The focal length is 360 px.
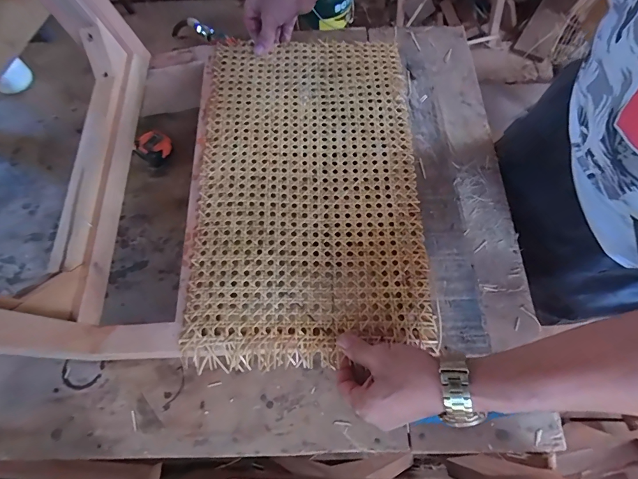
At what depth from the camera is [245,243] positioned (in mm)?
443

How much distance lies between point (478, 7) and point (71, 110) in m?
1.98

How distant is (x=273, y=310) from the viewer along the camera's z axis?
0.42m

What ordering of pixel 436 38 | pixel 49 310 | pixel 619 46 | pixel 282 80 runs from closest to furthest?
pixel 619 46 < pixel 49 310 < pixel 282 80 < pixel 436 38

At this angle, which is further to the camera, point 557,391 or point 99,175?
point 99,175

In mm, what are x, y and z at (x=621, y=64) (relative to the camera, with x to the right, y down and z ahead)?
(244, -141, 289)

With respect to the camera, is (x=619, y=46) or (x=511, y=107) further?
(x=511, y=107)

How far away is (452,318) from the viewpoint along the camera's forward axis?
1.520 feet

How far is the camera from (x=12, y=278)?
0.56m

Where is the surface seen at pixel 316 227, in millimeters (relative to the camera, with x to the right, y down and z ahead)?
(-4, -16, 464)

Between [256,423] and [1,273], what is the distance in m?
0.46

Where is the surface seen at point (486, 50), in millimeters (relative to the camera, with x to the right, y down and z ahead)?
(813, -918, 1738)

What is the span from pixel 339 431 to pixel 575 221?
17.54 inches

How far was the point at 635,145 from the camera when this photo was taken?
0.27 m

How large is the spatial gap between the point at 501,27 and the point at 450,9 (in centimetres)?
29.6

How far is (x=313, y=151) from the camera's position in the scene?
1.654 feet

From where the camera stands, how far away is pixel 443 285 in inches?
18.86

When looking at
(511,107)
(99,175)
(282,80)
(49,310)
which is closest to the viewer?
(49,310)

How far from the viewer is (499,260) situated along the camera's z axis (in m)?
0.57

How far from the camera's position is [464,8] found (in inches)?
73.64

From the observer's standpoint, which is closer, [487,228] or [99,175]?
[99,175]

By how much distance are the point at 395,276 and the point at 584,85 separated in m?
0.28

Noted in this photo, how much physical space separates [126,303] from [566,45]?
1.88 m
